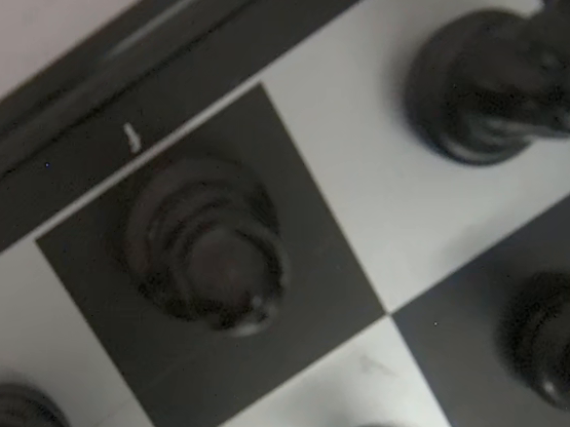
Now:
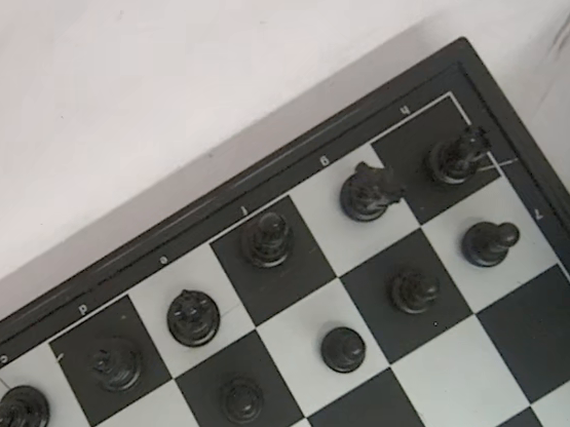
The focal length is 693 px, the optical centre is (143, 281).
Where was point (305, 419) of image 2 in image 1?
out of view
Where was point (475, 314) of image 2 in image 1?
out of view
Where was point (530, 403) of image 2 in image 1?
out of view
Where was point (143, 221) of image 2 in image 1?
out of view
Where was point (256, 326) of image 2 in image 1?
out of view
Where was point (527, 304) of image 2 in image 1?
out of view
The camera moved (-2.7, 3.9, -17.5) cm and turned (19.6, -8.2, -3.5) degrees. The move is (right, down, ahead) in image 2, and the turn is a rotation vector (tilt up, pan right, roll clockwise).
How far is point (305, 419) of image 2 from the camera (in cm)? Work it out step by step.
In image 1: out of view, so can't triangulate
Depth by eye ≈ 25.3 cm
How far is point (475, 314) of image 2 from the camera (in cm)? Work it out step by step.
In image 1: out of view, so can't triangulate
Depth by eye ≈ 25.3 cm
